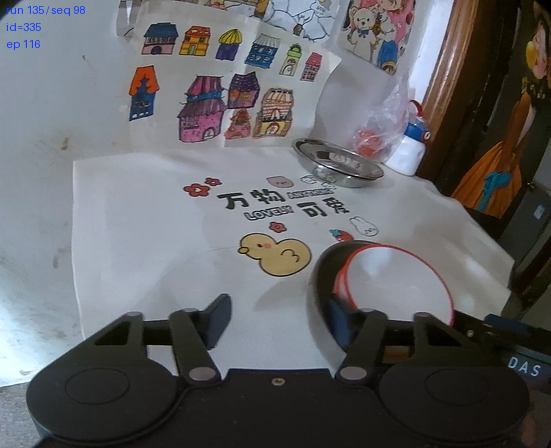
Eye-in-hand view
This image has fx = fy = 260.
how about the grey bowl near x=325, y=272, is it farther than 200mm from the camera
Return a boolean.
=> False
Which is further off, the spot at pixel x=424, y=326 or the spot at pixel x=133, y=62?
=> spot at pixel x=133, y=62
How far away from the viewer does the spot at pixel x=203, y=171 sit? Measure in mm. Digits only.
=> 333
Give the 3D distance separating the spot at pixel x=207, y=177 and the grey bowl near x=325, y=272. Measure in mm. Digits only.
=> 225
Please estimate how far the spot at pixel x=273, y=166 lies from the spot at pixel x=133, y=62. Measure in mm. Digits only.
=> 272
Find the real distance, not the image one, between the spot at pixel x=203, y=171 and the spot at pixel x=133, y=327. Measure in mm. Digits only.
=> 286
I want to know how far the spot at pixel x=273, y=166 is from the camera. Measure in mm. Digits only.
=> 404
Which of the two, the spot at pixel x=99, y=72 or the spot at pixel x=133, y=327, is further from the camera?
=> spot at pixel x=99, y=72
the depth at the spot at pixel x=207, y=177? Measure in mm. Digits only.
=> 321
